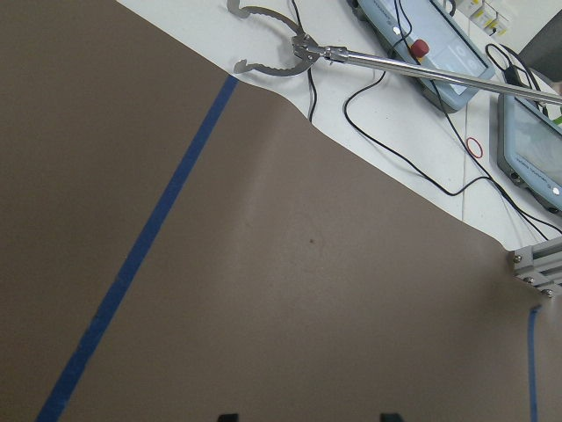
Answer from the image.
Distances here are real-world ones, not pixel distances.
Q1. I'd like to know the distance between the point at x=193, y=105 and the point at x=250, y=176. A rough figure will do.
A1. about 8 centimetres

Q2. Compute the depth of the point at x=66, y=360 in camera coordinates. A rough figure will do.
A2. about 23 centimetres

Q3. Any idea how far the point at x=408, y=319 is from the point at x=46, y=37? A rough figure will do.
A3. about 37 centimetres

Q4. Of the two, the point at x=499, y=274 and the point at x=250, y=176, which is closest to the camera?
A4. the point at x=250, y=176

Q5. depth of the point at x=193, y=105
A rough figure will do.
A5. about 34 centimetres

